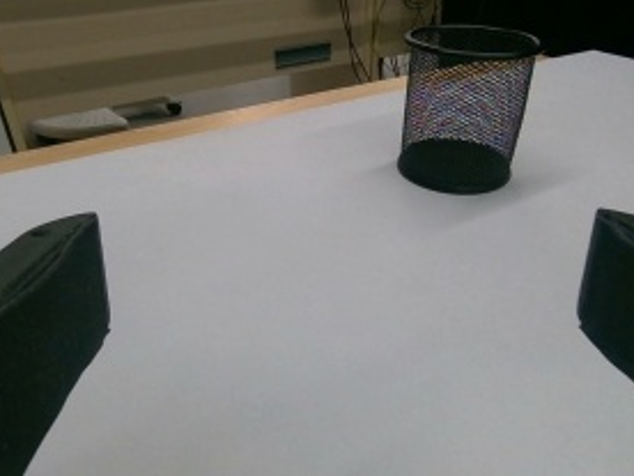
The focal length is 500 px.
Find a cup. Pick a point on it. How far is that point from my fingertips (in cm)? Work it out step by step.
Where the fingertips would meet: at (332, 233), depth ≈ 11.4 cm
Cup: at (469, 74), depth ≈ 30.6 cm
Forward = object depth − fingertip depth = 30.6 − 11.4 = 19.2 cm
Right of the fingertips ≈ 10.1 cm
Down from the fingertips ≈ -8.5 cm
Total distance = √(forward² + right² + down²) = √(19.2² + 10.1² + (-8.5)²) = 23.3 cm
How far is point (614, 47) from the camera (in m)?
1.369
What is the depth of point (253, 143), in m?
0.436
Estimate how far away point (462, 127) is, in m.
0.327
